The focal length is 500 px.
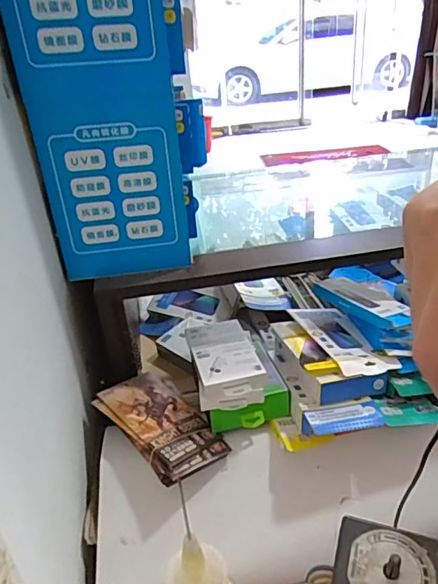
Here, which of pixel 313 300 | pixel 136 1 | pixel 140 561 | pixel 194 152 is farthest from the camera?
pixel 313 300

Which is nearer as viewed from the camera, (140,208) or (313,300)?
(140,208)

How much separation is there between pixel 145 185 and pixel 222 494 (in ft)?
1.663

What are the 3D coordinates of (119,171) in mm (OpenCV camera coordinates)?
(-157, -191, 793)

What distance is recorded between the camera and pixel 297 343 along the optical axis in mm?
919

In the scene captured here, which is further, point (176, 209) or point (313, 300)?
point (313, 300)

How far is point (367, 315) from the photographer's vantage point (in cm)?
88.2

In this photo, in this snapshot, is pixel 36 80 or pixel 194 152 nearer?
pixel 36 80

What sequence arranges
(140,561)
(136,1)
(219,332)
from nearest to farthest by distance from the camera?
(136,1), (140,561), (219,332)

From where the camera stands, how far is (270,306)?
3.599 feet

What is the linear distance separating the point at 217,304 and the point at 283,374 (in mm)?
318

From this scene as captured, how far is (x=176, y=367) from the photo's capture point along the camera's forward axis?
1.081 metres

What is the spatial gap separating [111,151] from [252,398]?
451 mm

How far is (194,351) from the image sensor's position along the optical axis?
2.932 ft

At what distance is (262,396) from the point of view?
0.834m

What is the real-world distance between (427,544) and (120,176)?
680 millimetres

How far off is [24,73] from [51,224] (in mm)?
224

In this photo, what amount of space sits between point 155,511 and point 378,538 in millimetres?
619

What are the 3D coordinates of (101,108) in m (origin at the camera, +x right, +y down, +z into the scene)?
(-0.173, -0.273, 0.741)

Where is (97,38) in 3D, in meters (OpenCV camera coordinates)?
(-0.167, -0.351, 0.688)

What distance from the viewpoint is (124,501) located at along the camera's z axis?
2.643 feet

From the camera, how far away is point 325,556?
773 millimetres

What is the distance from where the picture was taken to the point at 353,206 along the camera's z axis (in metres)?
1.279
